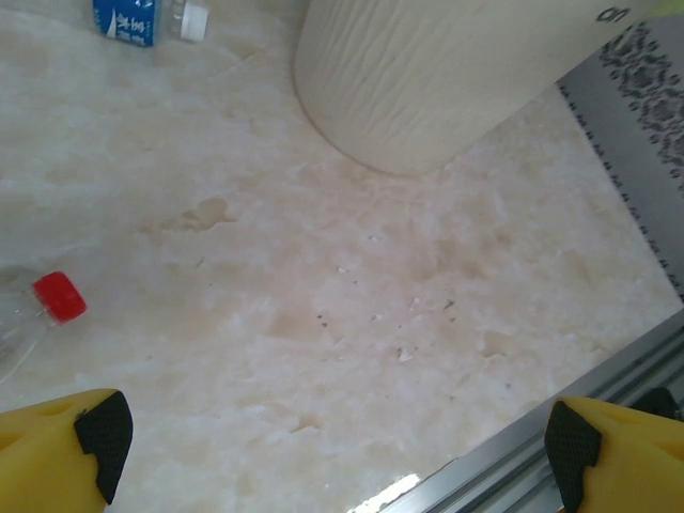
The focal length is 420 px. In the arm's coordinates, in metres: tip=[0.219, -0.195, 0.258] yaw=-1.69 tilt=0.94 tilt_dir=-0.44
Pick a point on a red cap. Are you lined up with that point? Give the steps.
Red cap: at (59, 298)
Where the gripper would land, going straight down: (198, 434)
Offset right in the image ≈ -0.099 m
Offset up in the image ≈ 0.075 m
Image right, in the arm's axes = (cos(yaw), sin(yaw)) = (cos(-1.69), sin(-1.69)) = (-0.119, -0.993)
Image up, in the arm's axes = (-sin(yaw), cos(yaw)) = (0.993, -0.119)
Move = offset right × image right + offset up × image up = -0.099 × (-0.119, -0.993) + 0.075 × (0.993, -0.119) = (0.086, 0.089) m
New position = tip + move = (0.219, -0.195) + (0.086, 0.089) = (0.305, -0.106) m
Length of the move = √(0.086² + 0.089²) = 0.124 m
Lined up (within 0.02 m)? 0.124 ≥ 0.02, so no
